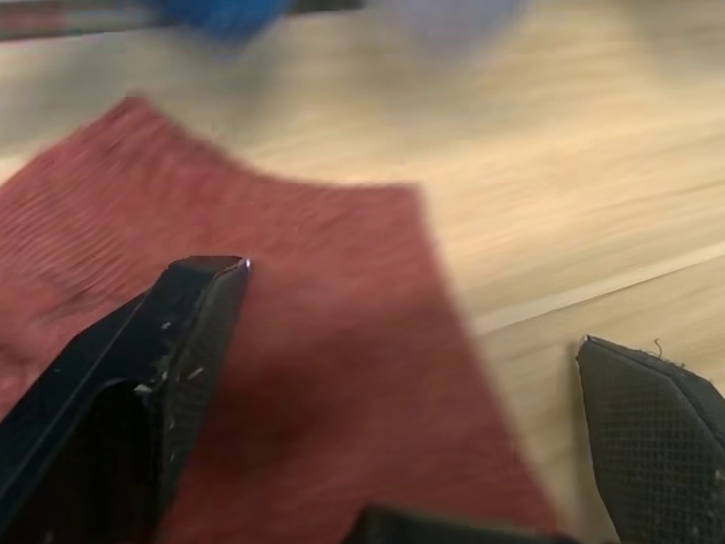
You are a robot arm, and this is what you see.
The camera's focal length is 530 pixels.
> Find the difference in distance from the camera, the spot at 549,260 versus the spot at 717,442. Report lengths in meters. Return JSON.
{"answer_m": 0.054}
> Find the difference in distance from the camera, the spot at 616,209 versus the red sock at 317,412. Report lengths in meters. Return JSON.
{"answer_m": 0.039}
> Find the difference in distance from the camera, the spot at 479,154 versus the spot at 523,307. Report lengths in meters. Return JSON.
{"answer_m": 0.021}
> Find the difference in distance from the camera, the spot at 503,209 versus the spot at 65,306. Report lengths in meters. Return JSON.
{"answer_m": 0.030}
